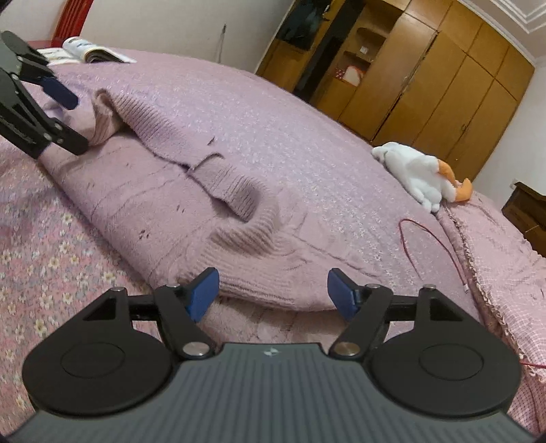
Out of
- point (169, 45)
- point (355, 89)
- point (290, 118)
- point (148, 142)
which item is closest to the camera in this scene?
point (148, 142)

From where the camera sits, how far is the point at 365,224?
0.428 m

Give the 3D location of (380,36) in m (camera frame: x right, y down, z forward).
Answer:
(1.292, -2.087, 2.274)

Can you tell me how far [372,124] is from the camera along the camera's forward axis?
8.198 feet

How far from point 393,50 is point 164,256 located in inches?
117.54

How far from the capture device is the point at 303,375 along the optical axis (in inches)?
1.88

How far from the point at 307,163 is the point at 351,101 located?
2.423m

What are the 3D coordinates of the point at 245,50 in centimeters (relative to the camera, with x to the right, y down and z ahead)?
(-32.7, -206.7, 275.2)

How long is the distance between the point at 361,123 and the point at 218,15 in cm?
193.7

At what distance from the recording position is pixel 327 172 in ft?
1.816

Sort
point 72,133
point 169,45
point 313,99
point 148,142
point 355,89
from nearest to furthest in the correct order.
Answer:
point 72,133 < point 148,142 < point 169,45 < point 355,89 < point 313,99

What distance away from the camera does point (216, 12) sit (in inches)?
76.18

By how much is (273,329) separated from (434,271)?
0.422 metres

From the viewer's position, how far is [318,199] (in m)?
0.420

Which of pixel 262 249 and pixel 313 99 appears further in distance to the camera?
pixel 313 99

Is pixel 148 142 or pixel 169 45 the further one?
pixel 169 45

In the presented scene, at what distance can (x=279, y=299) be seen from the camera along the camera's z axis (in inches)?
6.59

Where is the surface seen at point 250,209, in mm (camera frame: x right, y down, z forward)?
(-19, -4, 233)

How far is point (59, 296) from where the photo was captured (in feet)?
0.395

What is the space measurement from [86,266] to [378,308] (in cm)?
18.6

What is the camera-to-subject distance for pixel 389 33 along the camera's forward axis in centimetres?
223.7

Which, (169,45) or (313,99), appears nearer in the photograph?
(169,45)

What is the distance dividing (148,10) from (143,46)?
0.337 metres
